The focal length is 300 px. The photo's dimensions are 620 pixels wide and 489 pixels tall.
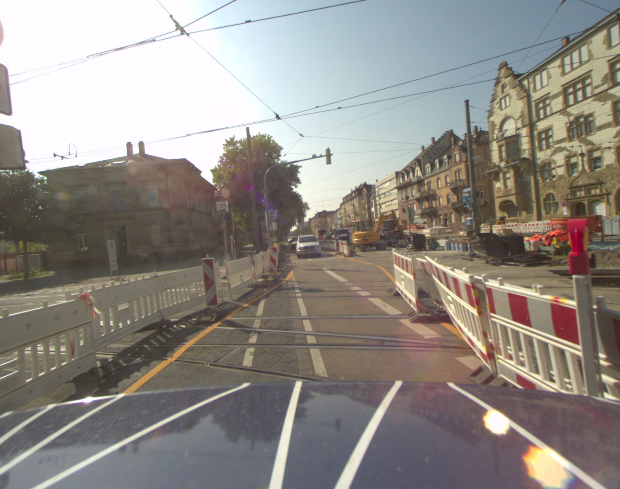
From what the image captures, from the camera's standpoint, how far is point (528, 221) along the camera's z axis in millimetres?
37219

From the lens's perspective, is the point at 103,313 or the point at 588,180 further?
the point at 588,180

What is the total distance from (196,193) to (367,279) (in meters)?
28.5

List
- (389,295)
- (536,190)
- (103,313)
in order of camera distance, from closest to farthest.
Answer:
(103,313)
(389,295)
(536,190)

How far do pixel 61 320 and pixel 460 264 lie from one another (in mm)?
14803

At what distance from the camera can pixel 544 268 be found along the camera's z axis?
1033 centimetres

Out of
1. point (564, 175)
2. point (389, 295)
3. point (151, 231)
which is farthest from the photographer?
point (564, 175)

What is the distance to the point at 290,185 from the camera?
42.3 metres

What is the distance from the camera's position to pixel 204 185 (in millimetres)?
38080

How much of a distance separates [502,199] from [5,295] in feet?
160

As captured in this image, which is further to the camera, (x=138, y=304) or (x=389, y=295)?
(x=389, y=295)

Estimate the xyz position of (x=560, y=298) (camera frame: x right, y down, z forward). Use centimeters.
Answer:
(579, 124, 716)

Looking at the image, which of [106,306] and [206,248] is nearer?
[106,306]

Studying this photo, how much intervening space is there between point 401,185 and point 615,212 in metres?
48.0

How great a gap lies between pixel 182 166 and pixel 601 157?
4008 centimetres

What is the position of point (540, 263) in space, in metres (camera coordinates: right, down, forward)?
(8.53, 0.68, 11.38)

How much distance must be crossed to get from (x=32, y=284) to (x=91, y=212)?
39.3 ft

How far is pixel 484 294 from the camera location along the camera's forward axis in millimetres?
8095

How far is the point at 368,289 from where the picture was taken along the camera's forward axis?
9.95 meters

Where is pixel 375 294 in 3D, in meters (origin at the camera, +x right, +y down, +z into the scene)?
(1.97, 1.52, 9.15)

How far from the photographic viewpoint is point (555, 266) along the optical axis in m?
11.3

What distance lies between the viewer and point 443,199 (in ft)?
185

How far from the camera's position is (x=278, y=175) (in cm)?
4196
